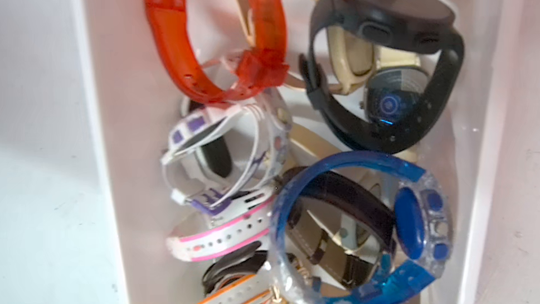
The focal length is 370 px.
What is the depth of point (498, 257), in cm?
20.0
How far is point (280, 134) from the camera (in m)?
0.18
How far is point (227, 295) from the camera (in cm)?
20.7
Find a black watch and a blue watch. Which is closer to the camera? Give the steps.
Black watch: at (385, 11), depth ≈ 12.9 cm
Blue watch: at (423, 225), depth ≈ 15.3 cm
Compare the depths: 12.9 < 15.3
Closer: black watch
